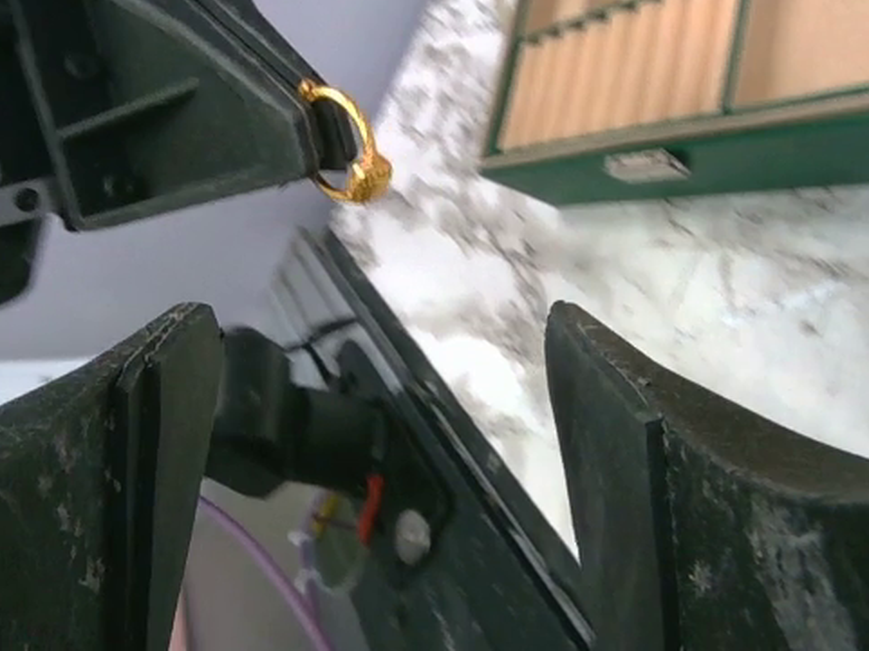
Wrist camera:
Prompt: In which direction and by how much should the end effector translate sideways to align with the green box @ 830,150?
Response: right 6.0 inches

Prompt: How far ahead of your fingertips is the green box @ 830,150, counting only the way the gripper faces?
Response: 4.4 inches

